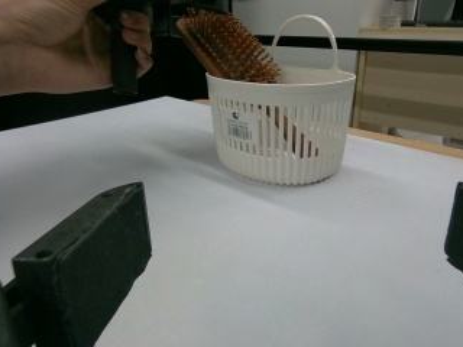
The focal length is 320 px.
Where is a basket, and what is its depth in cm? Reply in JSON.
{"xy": [281, 120], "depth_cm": 28.4}
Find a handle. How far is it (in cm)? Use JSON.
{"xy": [300, 18], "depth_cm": 34.2}
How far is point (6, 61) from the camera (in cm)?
27.4
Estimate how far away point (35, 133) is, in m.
0.469
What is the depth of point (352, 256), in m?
0.224
